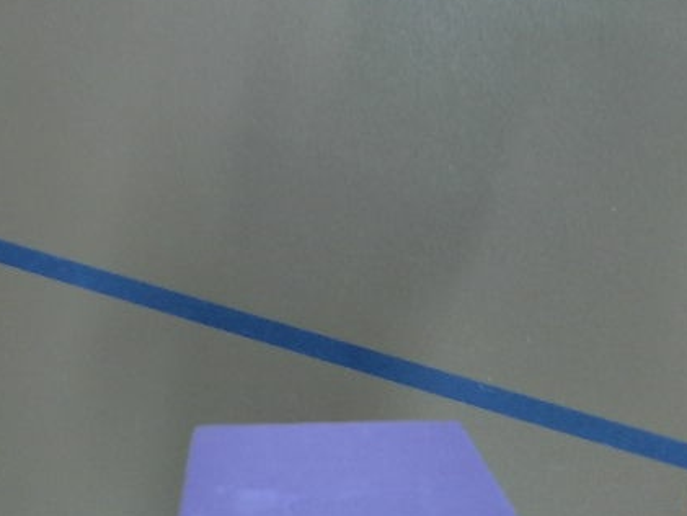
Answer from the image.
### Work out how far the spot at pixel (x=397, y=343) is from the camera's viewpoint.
about 31.8cm

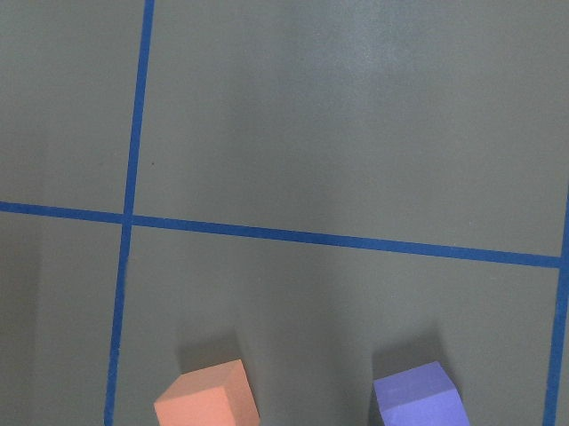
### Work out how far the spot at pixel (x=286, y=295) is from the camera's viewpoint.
about 38.4cm

